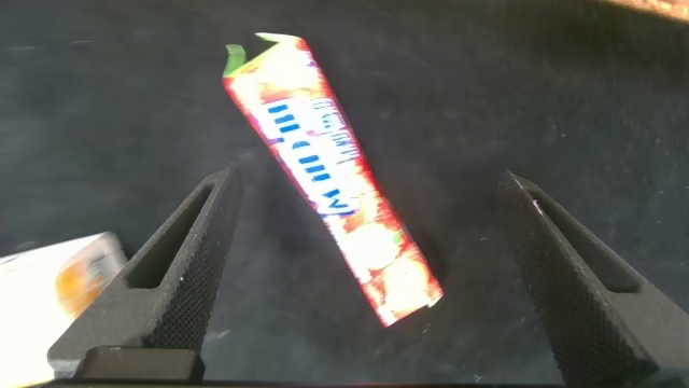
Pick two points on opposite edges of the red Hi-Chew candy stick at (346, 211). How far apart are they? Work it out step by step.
Physical span ≈ 12.1 cm
Edge pixels: (260, 55), (404, 316)
Span in pixels = √((404 − 260)² + (316 − 55)²) = 298 px
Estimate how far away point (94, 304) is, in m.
0.07
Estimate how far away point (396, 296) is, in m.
0.15
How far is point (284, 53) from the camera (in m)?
0.12
